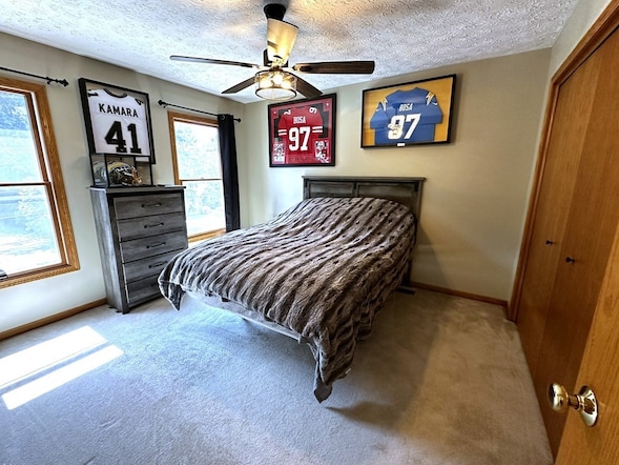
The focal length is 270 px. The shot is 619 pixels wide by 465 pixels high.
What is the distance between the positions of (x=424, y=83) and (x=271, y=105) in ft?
6.60

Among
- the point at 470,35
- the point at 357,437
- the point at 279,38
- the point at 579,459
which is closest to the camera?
the point at 579,459

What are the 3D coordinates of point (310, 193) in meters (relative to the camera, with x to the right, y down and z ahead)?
(0.01, -0.54, 3.71)

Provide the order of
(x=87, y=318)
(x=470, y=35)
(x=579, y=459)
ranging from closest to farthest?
(x=579, y=459)
(x=470, y=35)
(x=87, y=318)

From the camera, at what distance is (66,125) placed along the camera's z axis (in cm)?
238

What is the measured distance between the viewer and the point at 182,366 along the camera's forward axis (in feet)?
6.32

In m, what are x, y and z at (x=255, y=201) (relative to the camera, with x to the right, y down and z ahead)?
(-0.88, -0.50, 4.40)

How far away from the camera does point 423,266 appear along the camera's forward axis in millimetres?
3209

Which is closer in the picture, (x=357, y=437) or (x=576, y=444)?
(x=576, y=444)

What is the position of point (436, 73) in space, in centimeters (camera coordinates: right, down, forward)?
(128, -161, 277)

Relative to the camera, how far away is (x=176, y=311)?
2649mm

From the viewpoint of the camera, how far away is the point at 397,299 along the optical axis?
9.75ft

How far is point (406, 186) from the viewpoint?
3.10 metres

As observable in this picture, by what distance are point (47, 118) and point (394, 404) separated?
3451 mm

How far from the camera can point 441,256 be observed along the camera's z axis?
3.07 meters

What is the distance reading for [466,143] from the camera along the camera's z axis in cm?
276

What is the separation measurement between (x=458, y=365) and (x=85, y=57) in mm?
4055

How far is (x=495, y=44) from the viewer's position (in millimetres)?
2292

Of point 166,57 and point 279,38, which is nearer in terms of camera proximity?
point 279,38

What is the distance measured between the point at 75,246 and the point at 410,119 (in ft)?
11.8

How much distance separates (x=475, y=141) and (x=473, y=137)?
0.15 feet

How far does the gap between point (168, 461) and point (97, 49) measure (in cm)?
311

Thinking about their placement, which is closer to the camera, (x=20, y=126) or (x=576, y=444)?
(x=576, y=444)
